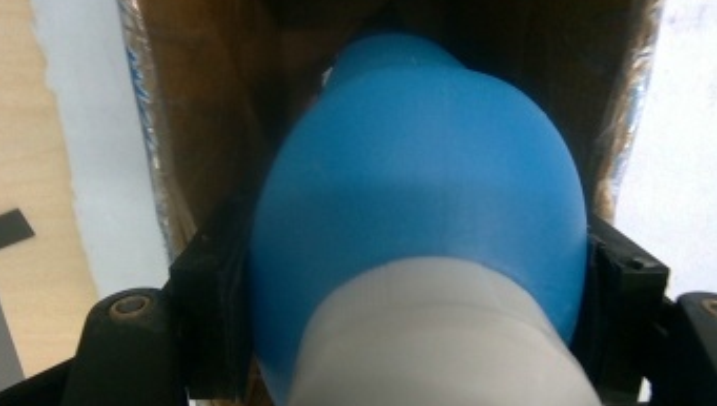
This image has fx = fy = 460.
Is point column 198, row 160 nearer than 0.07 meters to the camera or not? No
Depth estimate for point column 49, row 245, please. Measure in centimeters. About 30.1 centimeters
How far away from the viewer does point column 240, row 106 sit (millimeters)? About 153 millimeters
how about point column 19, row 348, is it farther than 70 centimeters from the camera No
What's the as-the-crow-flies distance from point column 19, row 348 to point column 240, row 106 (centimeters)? About 30.6 centimeters
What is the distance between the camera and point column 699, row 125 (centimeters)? About 26.8 centimeters
